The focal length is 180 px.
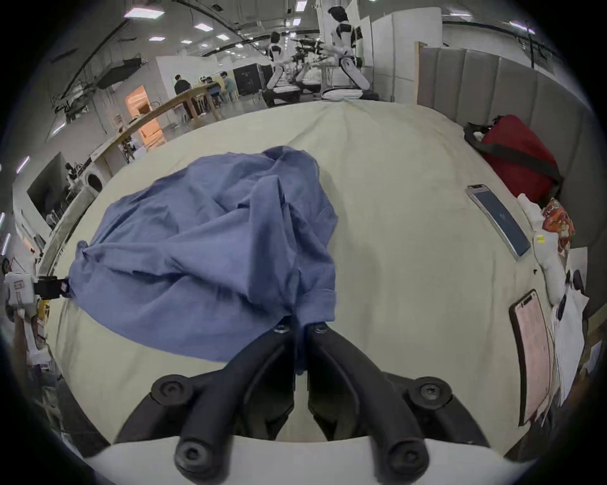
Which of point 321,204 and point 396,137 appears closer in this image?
point 321,204

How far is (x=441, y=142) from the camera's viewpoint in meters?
0.311

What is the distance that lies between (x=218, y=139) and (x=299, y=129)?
0.878 feet

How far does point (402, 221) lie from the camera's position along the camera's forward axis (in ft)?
0.592

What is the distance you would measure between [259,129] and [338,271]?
0.487m

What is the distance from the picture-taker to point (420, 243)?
16.1cm

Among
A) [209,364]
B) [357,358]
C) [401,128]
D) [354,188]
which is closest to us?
[357,358]

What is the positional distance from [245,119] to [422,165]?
2.208 ft

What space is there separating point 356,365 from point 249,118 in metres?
0.809

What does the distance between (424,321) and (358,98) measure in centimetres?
232.4

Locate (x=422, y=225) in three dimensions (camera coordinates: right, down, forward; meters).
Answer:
(0.134, -0.019, 0.173)

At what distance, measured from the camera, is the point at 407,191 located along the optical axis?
0.208 meters

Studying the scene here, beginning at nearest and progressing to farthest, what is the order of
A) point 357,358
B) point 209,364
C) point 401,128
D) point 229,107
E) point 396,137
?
point 357,358 → point 209,364 → point 396,137 → point 401,128 → point 229,107

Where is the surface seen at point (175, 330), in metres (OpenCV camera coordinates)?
(-0.114, 0.078, 0.121)

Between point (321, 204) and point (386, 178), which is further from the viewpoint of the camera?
point (386, 178)

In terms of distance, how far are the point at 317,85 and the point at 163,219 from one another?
474.9 centimetres

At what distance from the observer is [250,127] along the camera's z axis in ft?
1.591

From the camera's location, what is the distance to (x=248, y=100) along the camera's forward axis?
170.56 inches

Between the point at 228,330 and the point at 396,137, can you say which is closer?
the point at 228,330

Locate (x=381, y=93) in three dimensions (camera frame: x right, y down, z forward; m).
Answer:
(1.402, -2.699, 2.293)

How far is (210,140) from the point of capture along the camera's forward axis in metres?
0.478

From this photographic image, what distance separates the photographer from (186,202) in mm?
224

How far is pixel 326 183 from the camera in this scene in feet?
0.767
